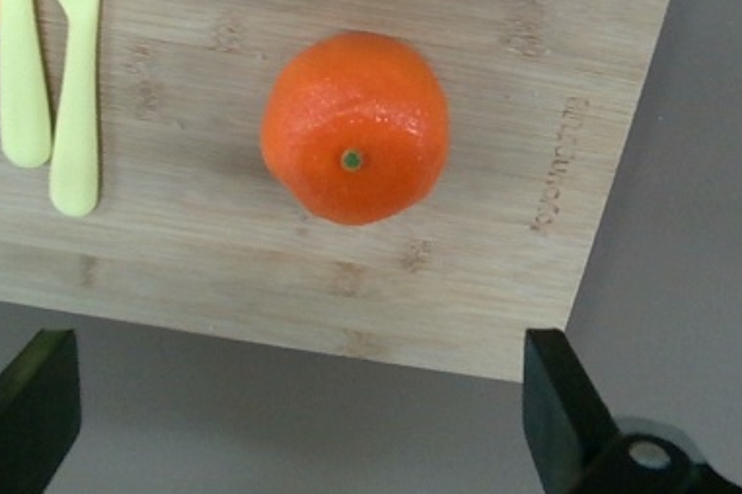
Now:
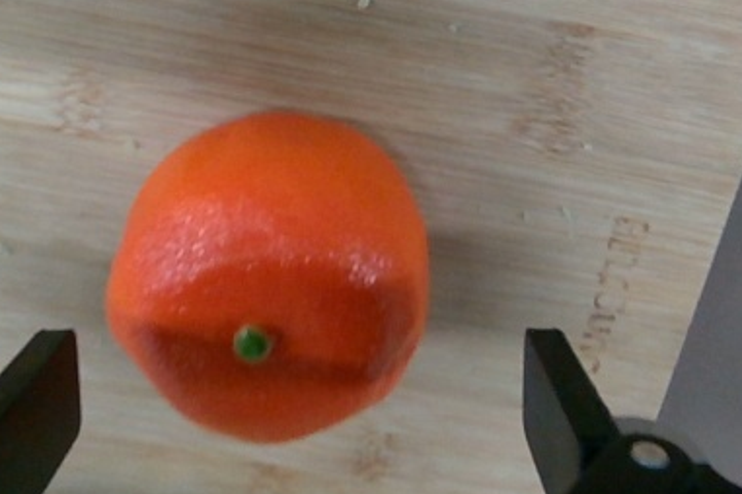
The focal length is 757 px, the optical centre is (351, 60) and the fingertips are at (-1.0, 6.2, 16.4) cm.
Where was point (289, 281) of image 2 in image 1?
[371, 127]
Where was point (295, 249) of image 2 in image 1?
[374, 109]
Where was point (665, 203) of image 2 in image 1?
[598, 87]
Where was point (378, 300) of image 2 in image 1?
[420, 140]
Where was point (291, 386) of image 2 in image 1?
[372, 185]
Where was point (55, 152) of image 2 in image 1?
[211, 63]
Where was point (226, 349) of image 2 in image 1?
[337, 163]
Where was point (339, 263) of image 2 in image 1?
[398, 116]
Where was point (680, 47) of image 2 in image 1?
out of view
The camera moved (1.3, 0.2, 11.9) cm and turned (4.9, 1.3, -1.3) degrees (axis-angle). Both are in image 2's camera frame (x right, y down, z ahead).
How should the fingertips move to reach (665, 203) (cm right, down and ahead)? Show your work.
In image 1: (598, 87)
Lens distortion: small
Corrected for the turn = (598, 87) rotated by (-4.9, -1.3, 1.3) degrees = (579, 157)
Shift in x = 579 − 665 = -86 px
Pixels from centre = 579 − 351 = 228 px
Depth = (focal length × move right − pixels from centre × move ahead) / shift = (757 × 1.3 − 228 × 11.9) / (-86) = (984.1 − 2713.2) / (-86) = -1729.1 / (-86) = 20.1 cm
Right of the camera = (x − centre x) × depth / focal length = (665 − 351) × 20.1 / 757 = 8.3 cm
Down from the camera = (y − centre y) × depth / focal length = (203 − 60) × 20.1 / 757 = 3.8 cm
From the fingertips = (right, down, depth) − fingertips = (8.3, 3.8, 20.1) − (-1.0, 6.2, 16.4) = (9.3, -2.4, 3.7) cm
Would closing now pinch that exact spot? no
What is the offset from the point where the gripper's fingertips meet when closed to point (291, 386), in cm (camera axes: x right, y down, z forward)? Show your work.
In image 1: (372, 185)
Lens distortion: small
Corrected for the turn = (372, 185) rotated by (-4.9, -1.3, 1.3) degrees = (351, 253)
Shift in y = 253 − 386 = -133 px
Pixels from centre = 253 − 60 = 193 px
Depth = (focal length × move down − pixels from centre × move ahead) / shift = (757 × 0.2 − 193 × 11.9) / (-133) = (151.4 − 2296.7) / (-133) = -2145.3 / (-133) = 16.1 cm
Right of the camera = (x − centre x) × depth / focal length = (291 − 351) × 16.1 / 757 = -1.3 cm
Down from the camera = (y − centre y) × depth / focal length = (386 − 60) × 16.1 / 757 = 6.9 cm
From the fingertips = (right, down, depth) − fingertips = (-1.3, 6.9, 16.1) − (-1.0, 6.2, 16.4) = (-0.3, 0.7, -0.3) cm
Would closing now pinch that exact spot? yes
